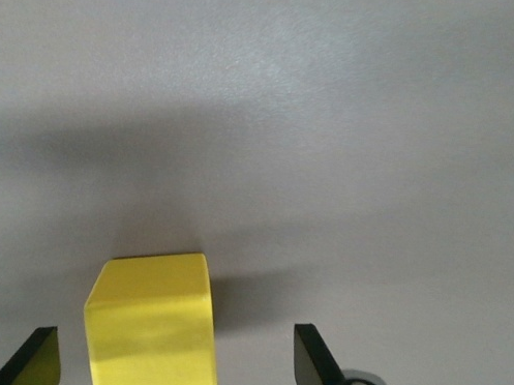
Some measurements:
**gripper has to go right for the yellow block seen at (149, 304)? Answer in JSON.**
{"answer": false}

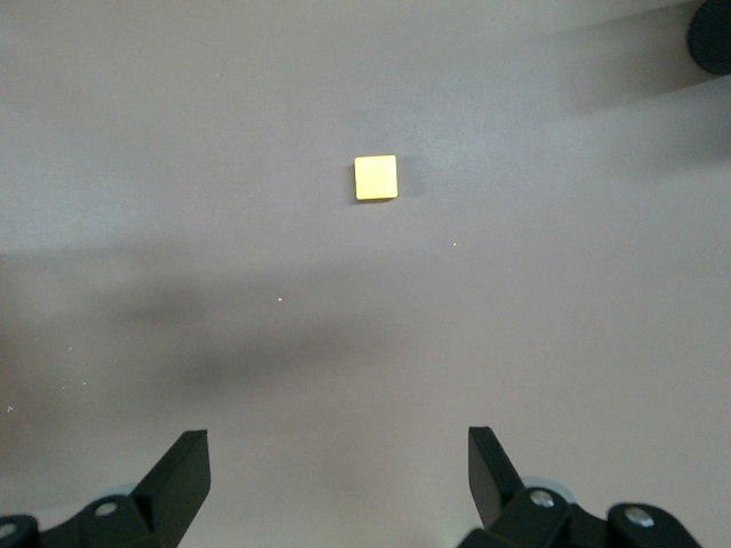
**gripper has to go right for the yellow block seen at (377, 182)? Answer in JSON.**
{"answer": true}

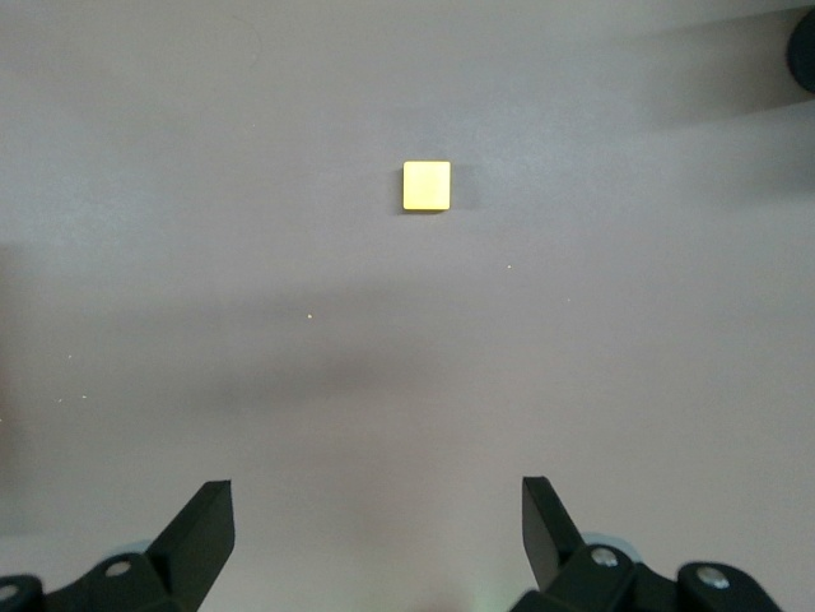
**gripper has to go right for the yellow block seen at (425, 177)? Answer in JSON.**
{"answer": true}

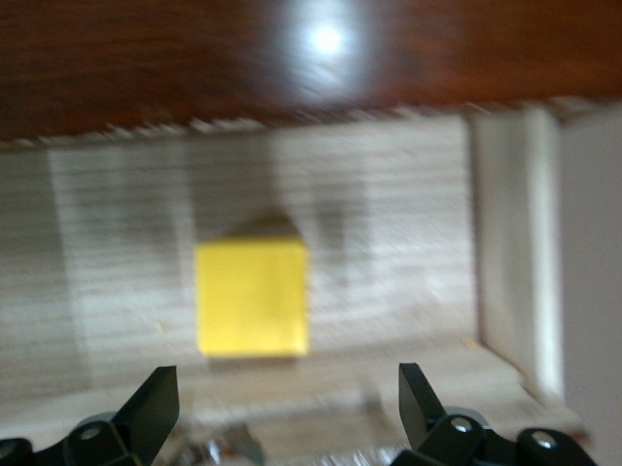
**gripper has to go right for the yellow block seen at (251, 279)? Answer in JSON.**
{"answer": false}

